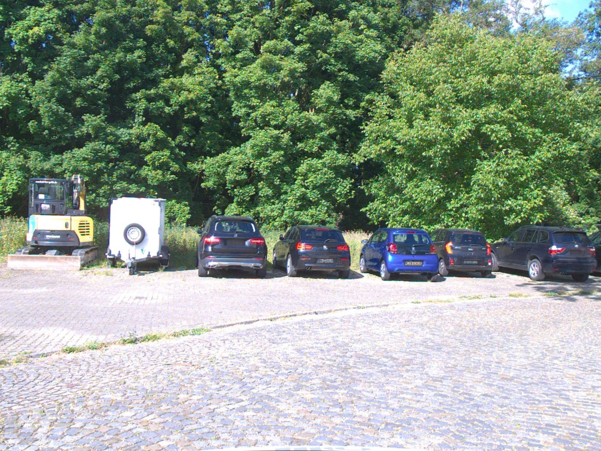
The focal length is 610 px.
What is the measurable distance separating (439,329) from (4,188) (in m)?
22.7

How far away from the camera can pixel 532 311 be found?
11.8 meters

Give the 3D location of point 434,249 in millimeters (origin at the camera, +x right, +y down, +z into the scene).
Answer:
(3839, 659, 17409)

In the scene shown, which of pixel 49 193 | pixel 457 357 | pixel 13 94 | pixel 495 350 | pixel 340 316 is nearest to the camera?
pixel 457 357

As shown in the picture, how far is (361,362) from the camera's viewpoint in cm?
688

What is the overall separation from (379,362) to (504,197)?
20.7 metres

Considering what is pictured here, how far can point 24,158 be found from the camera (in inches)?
1027

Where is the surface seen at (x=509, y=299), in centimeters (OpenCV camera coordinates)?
(465, 156, 1356)

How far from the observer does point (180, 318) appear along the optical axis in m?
9.83

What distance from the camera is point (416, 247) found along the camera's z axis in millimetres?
17350

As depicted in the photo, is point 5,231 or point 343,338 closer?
point 343,338

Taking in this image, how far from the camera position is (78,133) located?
2709 cm

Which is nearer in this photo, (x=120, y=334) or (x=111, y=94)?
(x=120, y=334)

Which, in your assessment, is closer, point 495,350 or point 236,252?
point 495,350

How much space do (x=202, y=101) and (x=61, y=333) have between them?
21818 millimetres

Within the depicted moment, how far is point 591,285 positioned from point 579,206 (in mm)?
24086

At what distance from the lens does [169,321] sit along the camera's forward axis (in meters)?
9.52

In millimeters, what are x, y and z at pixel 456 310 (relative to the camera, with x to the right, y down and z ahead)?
(2996, 1545, 11697)

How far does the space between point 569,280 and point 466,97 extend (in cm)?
944

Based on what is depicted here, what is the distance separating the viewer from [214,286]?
1447 centimetres

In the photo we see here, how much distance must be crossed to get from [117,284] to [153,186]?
1505cm

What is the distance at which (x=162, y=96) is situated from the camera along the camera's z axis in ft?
96.1

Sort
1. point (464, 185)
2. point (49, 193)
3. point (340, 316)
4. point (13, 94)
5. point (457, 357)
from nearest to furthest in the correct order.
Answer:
point (457, 357), point (340, 316), point (49, 193), point (13, 94), point (464, 185)
